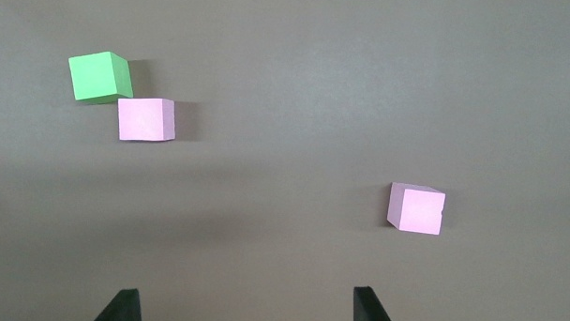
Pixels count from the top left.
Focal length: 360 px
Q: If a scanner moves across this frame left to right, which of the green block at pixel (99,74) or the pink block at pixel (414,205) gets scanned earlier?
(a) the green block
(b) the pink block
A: (a) the green block
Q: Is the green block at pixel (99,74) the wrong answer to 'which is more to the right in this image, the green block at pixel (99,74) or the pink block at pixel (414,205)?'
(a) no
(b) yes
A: (b) yes
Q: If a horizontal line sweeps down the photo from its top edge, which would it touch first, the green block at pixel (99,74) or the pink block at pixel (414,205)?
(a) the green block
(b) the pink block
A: (a) the green block
